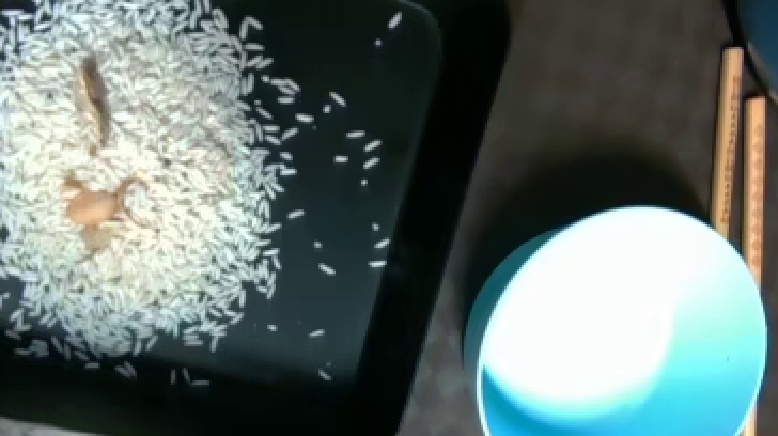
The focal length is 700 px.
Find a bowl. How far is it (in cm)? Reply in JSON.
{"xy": [618, 323], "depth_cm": 30.2}
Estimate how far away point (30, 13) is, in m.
0.240
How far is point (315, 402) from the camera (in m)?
0.288
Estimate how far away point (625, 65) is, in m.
0.286
